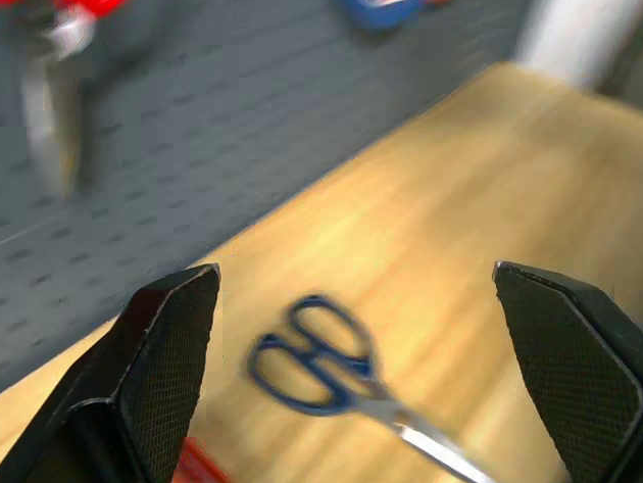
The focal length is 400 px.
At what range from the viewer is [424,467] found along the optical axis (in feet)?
0.740

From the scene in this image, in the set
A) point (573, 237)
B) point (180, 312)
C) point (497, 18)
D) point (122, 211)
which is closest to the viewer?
point (180, 312)

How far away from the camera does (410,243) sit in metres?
0.335

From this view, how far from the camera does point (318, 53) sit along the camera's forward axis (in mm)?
313

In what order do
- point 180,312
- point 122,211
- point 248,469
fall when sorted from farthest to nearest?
1. point 122,211
2. point 248,469
3. point 180,312

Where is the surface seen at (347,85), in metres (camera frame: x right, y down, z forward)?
(0.024, -0.141, 0.364)

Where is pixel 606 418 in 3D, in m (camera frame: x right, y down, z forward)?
(0.045, 0.028, 0.063)

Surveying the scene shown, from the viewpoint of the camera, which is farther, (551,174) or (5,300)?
(551,174)

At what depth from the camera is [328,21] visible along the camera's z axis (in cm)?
30.0

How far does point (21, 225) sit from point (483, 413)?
29.4 centimetres

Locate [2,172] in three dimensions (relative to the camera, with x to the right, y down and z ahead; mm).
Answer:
(-159, -35, 198)

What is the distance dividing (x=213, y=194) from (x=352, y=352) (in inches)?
6.47

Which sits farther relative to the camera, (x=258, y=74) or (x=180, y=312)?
(x=258, y=74)

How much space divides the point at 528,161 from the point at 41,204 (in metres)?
0.423

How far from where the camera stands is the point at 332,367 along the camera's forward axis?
26.7 centimetres

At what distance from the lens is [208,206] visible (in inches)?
12.89

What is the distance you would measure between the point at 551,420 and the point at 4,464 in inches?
3.63

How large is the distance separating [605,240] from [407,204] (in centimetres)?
17.2

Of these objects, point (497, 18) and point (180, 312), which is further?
point (497, 18)

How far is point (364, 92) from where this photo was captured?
390 millimetres

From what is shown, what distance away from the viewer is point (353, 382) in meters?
0.260

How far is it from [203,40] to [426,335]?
0.238 metres

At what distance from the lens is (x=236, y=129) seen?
0.985ft
